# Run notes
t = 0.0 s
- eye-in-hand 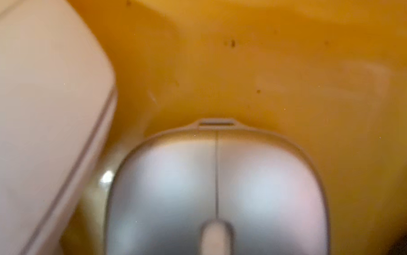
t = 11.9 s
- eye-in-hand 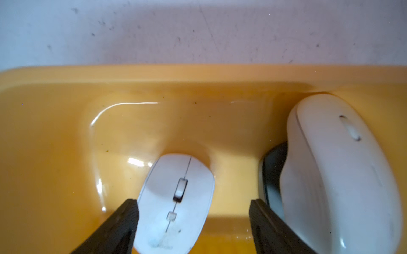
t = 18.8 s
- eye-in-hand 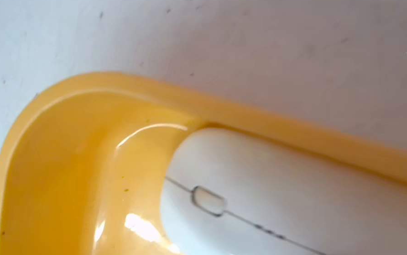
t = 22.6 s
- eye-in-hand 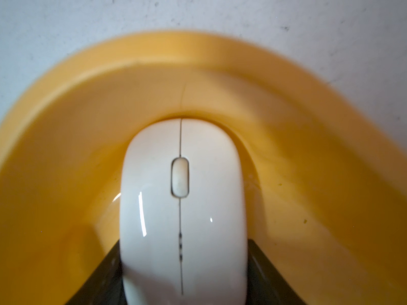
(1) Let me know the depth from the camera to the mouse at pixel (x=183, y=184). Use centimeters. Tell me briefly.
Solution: It's 7.4 cm away.
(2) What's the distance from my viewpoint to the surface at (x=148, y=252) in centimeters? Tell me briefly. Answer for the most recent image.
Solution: Looks like 7.0 cm.
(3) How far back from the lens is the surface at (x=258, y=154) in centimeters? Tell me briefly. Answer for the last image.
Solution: I'd estimate 9.5 cm.
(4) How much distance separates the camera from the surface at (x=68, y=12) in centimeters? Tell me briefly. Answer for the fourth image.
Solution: 9.4 cm or so.
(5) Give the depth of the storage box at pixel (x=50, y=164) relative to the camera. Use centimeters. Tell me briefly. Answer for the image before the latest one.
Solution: 12.9 cm or so.
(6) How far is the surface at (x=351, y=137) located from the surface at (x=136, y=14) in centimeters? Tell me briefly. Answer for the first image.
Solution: Straight line: 6.7 cm.
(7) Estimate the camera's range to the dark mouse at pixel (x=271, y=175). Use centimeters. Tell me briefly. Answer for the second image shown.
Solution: About 11.4 cm.
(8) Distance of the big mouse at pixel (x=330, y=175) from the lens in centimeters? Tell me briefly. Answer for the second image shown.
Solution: Its depth is about 7.8 cm.
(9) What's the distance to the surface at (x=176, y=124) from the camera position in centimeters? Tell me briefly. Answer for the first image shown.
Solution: Around 8.7 cm.
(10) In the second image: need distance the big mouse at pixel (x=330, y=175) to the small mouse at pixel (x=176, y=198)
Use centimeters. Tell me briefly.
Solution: roughly 9.8 cm
